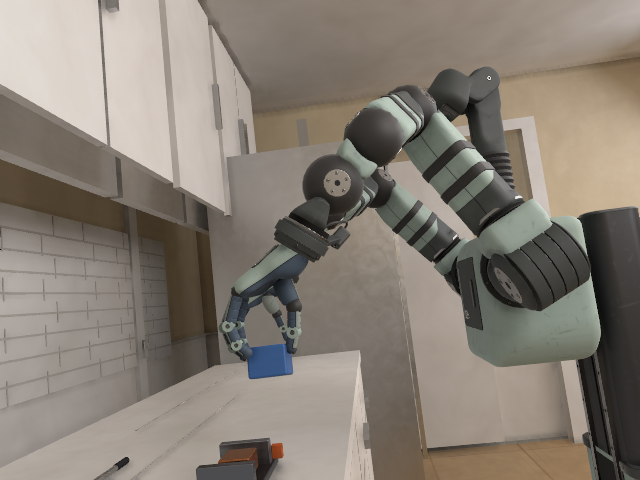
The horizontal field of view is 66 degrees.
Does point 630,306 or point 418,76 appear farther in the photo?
point 418,76

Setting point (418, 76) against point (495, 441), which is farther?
point (418, 76)

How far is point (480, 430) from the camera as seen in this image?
11.144 feet

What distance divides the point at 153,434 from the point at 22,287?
105.2 centimetres

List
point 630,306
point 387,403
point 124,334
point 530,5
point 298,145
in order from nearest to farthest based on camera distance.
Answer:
point 630,306, point 387,403, point 124,334, point 530,5, point 298,145

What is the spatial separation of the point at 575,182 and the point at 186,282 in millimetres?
2979

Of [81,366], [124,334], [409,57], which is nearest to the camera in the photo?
[81,366]

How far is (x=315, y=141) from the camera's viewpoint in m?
3.896

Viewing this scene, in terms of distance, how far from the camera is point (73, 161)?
153.5 centimetres

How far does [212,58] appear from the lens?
258.6 cm

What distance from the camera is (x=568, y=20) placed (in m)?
3.063

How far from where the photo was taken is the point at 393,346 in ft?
7.820

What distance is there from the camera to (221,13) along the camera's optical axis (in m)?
2.576

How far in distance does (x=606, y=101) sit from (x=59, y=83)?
3852 mm

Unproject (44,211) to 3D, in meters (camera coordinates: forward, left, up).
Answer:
(2.045, 1.149, 0.119)

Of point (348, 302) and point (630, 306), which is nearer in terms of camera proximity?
point (630, 306)

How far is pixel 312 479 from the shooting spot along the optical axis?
72.8cm

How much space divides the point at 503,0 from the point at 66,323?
2790 mm

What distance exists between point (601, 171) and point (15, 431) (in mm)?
3903

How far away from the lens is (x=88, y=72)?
126.4 cm

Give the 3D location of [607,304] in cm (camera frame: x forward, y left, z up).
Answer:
(78.9, -46.3, -10.4)

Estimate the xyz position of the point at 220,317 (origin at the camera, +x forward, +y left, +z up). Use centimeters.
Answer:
(247.9, 50.3, -39.2)

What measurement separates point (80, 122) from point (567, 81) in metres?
3.686
